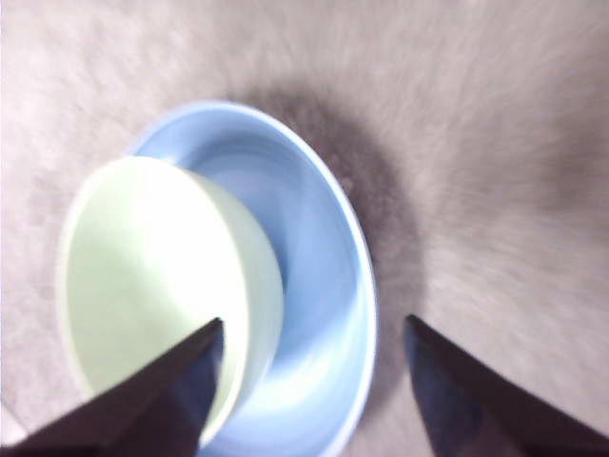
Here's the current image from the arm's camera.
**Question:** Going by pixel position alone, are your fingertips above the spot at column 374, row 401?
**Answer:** Yes.

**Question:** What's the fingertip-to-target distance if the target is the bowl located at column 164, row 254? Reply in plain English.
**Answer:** From the end effector fingertips to the bowl located at column 164, row 254 it is 16 centimeters.

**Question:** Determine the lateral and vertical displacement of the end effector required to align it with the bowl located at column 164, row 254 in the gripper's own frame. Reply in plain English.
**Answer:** The sideways and vertical offset from the gripper's axis to the bowl located at column 164, row 254 is 9 centimeters to the left and 3 centimeters down.

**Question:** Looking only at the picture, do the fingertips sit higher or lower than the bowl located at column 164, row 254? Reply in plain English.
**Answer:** In the picture, the fingertips appear lower than the bowl located at column 164, row 254.

